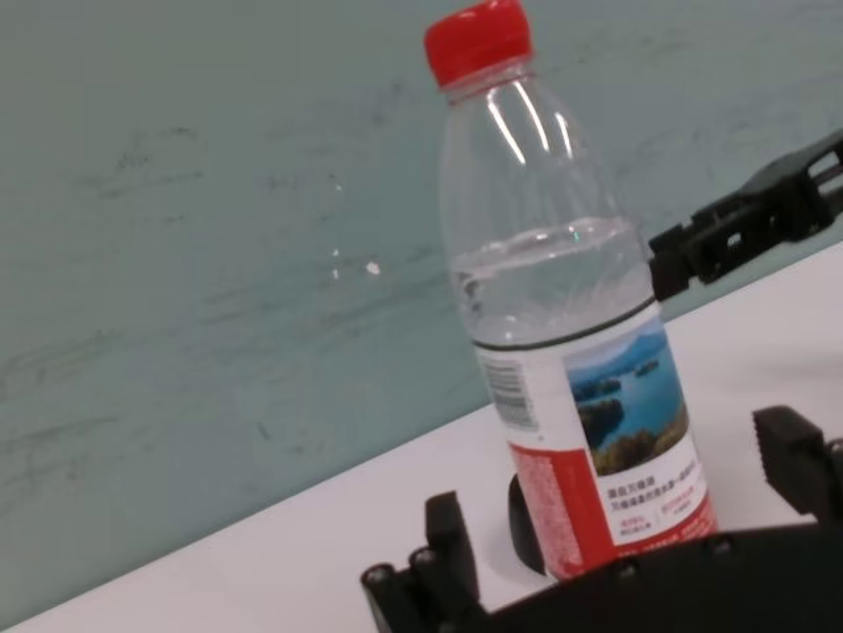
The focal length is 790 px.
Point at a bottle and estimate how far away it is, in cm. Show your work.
Pixel: (545, 253)
Edges: (461, 310), (643, 253)
Size in pixels = √((643 - 461)² + (310 - 253)²) = 191 px
Physical size ≈ 6.0 cm
Depth = focal length × physical size / size in pixels = 790 × 6.0 / 191 = 24.8 cm
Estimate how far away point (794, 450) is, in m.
0.183
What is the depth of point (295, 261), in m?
0.516
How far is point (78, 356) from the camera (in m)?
0.469
